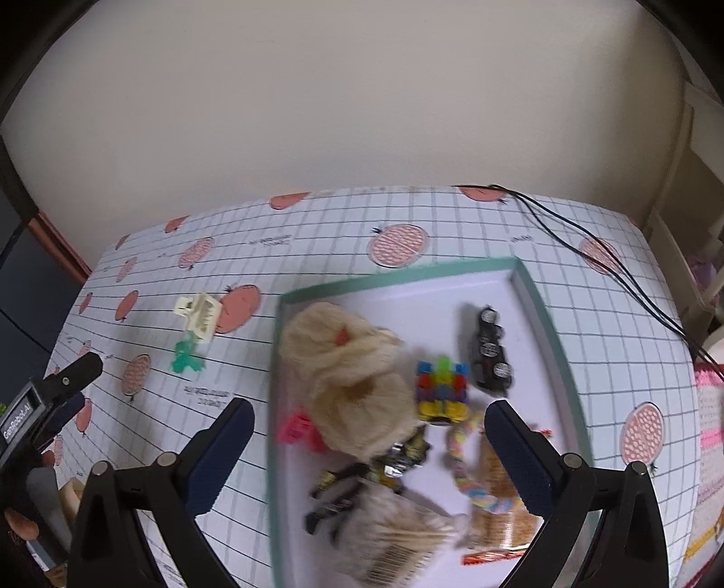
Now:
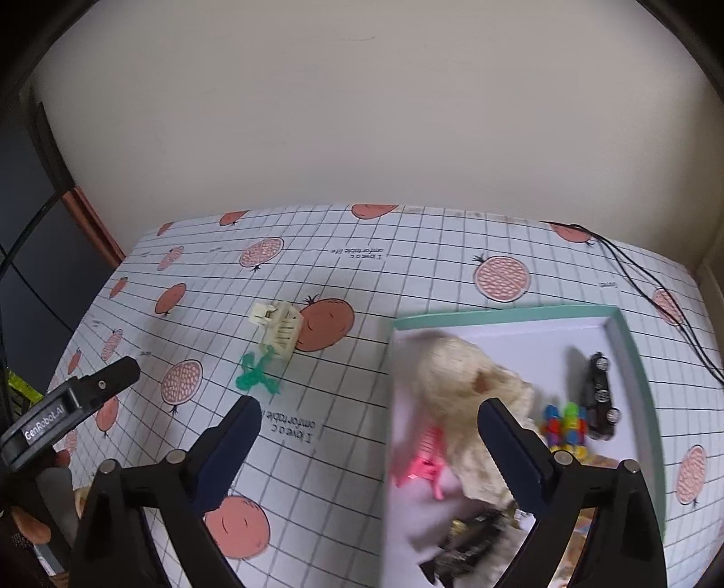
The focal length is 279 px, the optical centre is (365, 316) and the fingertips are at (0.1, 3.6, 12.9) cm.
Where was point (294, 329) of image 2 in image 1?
[213, 316]
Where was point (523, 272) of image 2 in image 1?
[421, 236]
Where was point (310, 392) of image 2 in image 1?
[225, 367]
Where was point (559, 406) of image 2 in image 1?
[435, 362]
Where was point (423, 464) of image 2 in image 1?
[298, 420]
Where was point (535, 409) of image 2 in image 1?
[402, 365]
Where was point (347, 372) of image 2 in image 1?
[252, 347]
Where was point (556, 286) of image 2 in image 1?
[457, 245]
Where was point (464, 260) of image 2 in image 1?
[362, 233]
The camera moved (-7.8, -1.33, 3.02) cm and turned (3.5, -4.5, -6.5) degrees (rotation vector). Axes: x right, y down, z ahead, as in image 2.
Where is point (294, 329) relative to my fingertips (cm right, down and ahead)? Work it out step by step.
Match in image 1: (213, 316)
Lens distortion: too large to triangulate
Estimated depth ≈ 25.2 cm
Right of the camera ≈ -6.6 cm
Down from the camera ≈ 1.2 cm
Offset = (right, down, depth) − fingertips = (-6.6, 1.2, 25.2) − (0.1, 3.6, 12.9) = (-6.7, -2.4, 12.3) cm
Is that point where the fingertips would close? no
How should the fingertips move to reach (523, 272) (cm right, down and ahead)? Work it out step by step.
Match in image 1: (421, 236)
Lens distortion: too large to triangulate
Estimated depth ≈ 26.8 cm
Right of the camera ≈ 17.3 cm
Down from the camera ≈ -4.9 cm
Offset = (right, down, depth) − fingertips = (17.3, -4.9, 26.8) − (0.1, 3.6, 12.9) = (17.2, -8.5, 13.9) cm
Is that point where the fingertips would close? no
